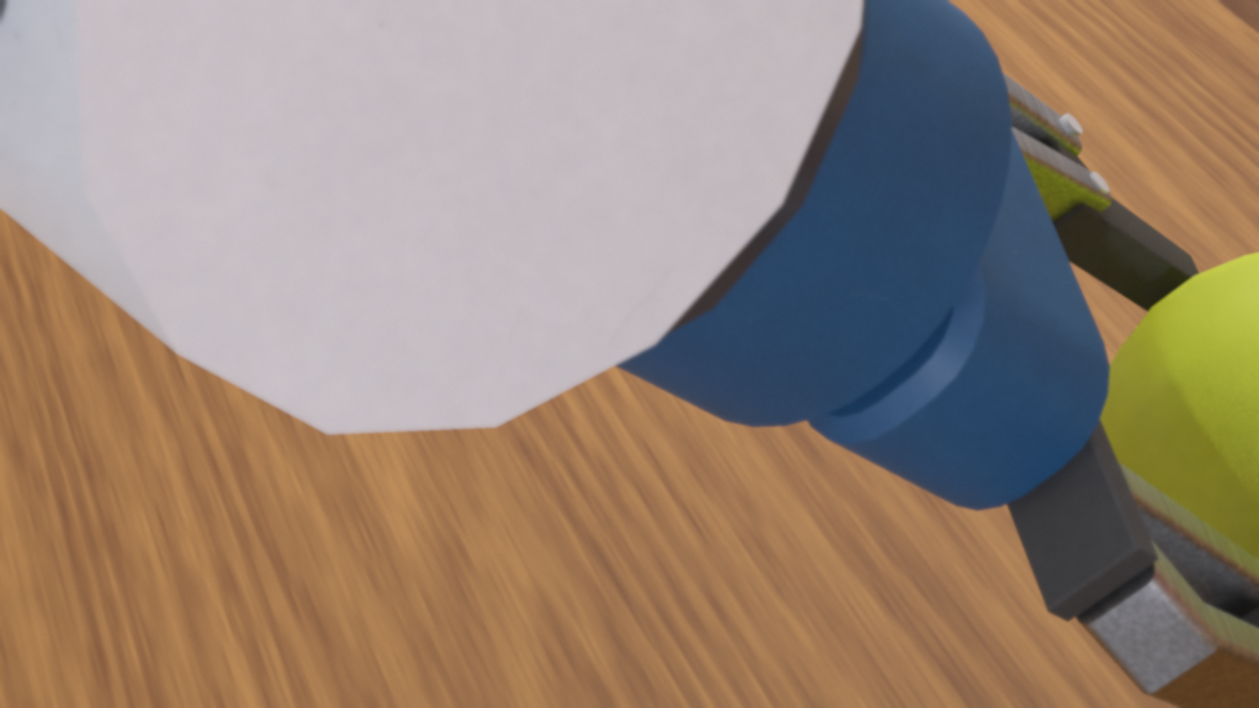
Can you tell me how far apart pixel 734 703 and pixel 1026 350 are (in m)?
0.22

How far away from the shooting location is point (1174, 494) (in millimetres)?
463

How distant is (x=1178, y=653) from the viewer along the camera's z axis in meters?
0.40

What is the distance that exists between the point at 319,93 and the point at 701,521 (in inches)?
14.77

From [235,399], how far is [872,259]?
1.245 feet

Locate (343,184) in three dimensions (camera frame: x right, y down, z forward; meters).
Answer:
(-0.031, -0.018, 0.296)

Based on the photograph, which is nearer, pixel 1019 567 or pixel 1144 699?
pixel 1144 699

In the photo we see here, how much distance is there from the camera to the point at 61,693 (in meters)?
0.63

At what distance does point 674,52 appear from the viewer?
31.7cm

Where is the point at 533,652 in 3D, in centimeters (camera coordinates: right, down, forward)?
(-2.2, 6.7, 62.3)

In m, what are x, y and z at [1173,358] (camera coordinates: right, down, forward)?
(0.093, 0.001, 0.470)

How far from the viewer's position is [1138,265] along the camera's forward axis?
1.637 ft

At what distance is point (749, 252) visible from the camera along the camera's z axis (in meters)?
0.35

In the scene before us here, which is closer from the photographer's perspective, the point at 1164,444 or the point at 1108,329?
the point at 1164,444

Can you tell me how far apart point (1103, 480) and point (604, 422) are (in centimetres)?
30.1

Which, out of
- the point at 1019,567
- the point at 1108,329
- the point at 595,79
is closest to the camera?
the point at 595,79

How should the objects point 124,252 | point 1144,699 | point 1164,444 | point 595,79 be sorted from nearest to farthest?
point 124,252 < point 595,79 < point 1164,444 < point 1144,699

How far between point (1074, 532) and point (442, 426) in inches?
4.86

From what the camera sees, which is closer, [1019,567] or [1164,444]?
[1164,444]

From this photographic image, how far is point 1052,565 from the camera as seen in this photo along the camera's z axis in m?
0.41

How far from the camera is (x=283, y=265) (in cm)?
29.6

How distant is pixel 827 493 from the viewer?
0.66 metres

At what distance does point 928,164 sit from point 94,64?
5.37 inches
